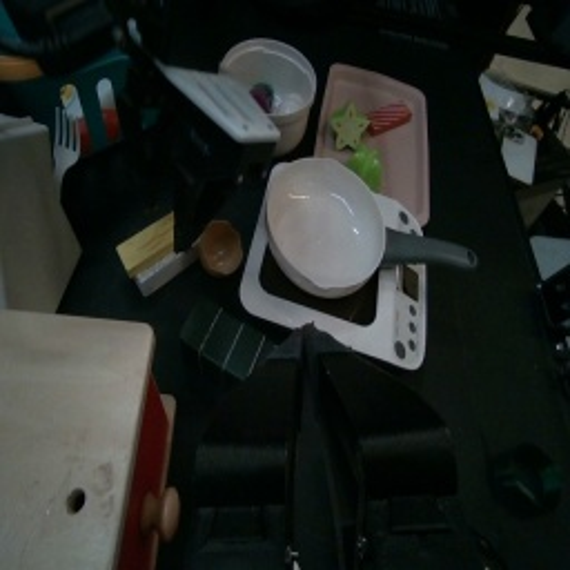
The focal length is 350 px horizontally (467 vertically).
Input: How much larger is the depth of the surface at (x=513, y=326) than that of the surface at (x=513, y=539)?
(A) 9.4 centimetres (B) 13.6 centimetres (C) 19.7 centimetres (D) 28.5 centimetres
Output: A
Input: Using depth, how far is the surface at (x=172, y=346) from the surface at (x=72, y=297)?
(A) 10.0 centimetres (B) 4.8 centimetres
Output: A
Input: Depth of the surface at (x=482, y=339) from the viewer?
(A) 89.5 centimetres (B) 140.2 centimetres (C) 36.5 centimetres (D) 57.2 centimetres
Output: C
